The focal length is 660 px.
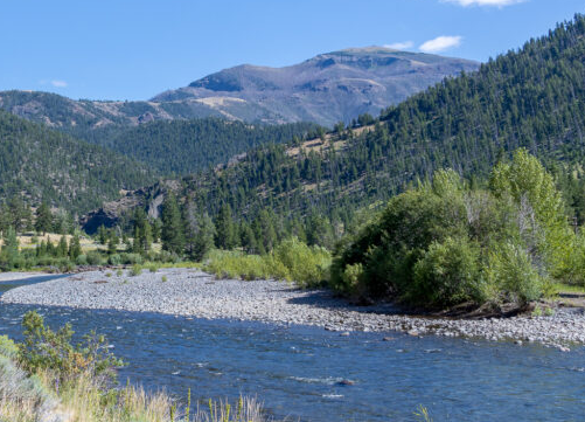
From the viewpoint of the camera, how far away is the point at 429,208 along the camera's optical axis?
3871 cm

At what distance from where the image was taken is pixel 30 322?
1302 cm

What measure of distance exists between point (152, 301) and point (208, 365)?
81.1 feet

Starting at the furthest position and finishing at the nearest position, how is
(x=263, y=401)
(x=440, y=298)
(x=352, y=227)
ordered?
(x=352, y=227) > (x=440, y=298) > (x=263, y=401)

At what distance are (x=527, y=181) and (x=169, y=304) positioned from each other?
22911 millimetres

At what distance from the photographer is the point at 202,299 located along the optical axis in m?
45.4

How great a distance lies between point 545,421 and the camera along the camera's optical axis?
1518cm

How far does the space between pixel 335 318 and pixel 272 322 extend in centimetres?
324

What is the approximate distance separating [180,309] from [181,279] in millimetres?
26390

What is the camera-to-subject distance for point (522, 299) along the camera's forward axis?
107 ft

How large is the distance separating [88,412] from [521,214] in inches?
1200

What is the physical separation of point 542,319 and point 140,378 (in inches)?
765

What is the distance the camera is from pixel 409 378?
19.8 m

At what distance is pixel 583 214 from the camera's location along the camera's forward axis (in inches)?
2942

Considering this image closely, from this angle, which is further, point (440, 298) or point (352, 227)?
point (352, 227)

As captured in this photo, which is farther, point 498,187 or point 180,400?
point 498,187

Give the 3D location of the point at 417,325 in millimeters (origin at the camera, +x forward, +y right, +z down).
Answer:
(31161, 5518, 5165)

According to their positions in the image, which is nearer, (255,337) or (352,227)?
(255,337)

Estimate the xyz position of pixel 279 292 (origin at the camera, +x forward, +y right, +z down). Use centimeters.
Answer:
(4997, -114, 611)

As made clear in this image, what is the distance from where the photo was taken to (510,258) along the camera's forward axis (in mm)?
32508

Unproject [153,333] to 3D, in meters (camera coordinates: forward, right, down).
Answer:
(29.68, -6.40, 5.59)

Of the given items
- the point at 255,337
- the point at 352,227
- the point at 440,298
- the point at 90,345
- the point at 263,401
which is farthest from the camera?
the point at 352,227

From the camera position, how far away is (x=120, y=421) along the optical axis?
383 inches
